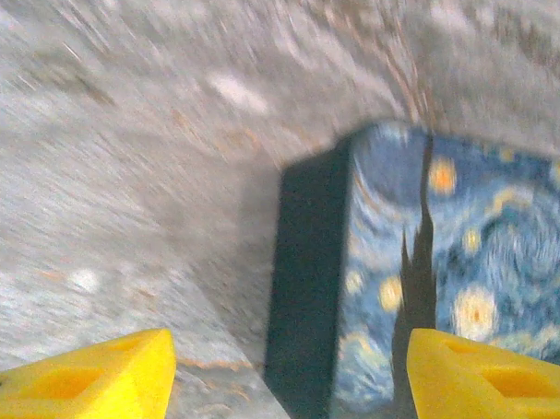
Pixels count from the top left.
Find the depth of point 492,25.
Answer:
Its depth is about 24.7 centimetres.
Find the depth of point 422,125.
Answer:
Its depth is about 22.4 centimetres.
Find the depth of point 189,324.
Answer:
Its depth is about 17.3 centimetres.
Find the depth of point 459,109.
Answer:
Its depth is about 23.4 centimetres.
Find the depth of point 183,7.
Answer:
Its depth is about 17.8 centimetres.
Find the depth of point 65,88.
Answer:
Its depth is about 15.9 centimetres.
